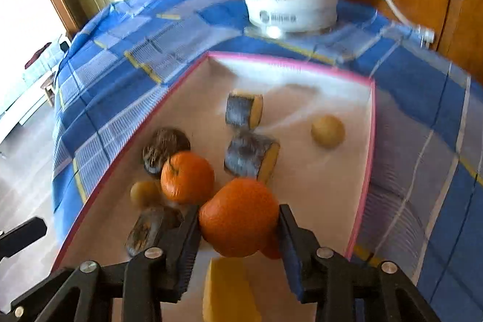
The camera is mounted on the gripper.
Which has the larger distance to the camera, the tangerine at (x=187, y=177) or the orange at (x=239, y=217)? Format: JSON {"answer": "tangerine"}
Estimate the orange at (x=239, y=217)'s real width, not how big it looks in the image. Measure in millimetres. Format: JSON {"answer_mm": 37}
